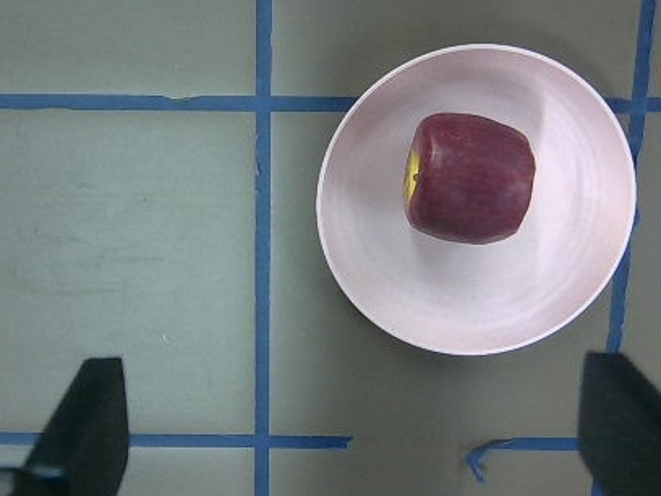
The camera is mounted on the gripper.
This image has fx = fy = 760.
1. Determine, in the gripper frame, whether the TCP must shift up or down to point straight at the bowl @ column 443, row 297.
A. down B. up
A.
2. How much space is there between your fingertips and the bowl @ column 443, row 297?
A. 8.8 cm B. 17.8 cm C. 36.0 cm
C.
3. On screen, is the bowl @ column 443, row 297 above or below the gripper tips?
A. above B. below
A.
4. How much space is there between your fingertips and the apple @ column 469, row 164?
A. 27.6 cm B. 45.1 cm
A.
